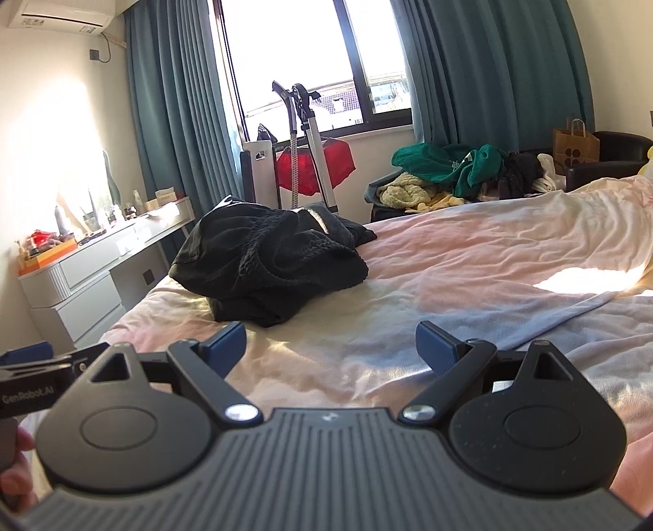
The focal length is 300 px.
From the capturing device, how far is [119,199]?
1.596m

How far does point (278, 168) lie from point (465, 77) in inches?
46.09

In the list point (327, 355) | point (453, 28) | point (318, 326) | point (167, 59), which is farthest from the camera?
point (167, 59)

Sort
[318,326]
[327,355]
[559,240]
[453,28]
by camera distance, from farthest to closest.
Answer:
1. [453,28]
2. [559,240]
3. [318,326]
4. [327,355]

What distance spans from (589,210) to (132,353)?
77.7 cm

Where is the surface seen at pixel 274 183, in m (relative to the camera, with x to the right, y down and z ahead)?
(-0.269, -0.331, 1.380)

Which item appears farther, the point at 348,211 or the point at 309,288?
the point at 348,211

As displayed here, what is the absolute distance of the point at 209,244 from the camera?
1.554ft

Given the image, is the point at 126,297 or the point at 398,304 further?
the point at 126,297

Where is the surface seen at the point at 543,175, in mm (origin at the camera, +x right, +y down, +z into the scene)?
(965, -361, 1122)

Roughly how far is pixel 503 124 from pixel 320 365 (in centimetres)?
175.1

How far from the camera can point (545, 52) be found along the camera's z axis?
1.225m

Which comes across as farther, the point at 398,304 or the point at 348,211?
the point at 348,211

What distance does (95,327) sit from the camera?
3.303 ft

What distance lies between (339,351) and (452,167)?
1.363 metres

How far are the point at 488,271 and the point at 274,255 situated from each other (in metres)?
0.323

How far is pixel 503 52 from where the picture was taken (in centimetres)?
127.5

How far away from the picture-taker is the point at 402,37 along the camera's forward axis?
134.3 cm

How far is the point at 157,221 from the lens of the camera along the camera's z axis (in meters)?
1.524

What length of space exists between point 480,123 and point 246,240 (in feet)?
5.228

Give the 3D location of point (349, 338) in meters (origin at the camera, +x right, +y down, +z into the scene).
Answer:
(0.020, 0.101, 0.357)

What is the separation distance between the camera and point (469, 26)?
1264 millimetres

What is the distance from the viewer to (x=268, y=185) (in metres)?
1.284
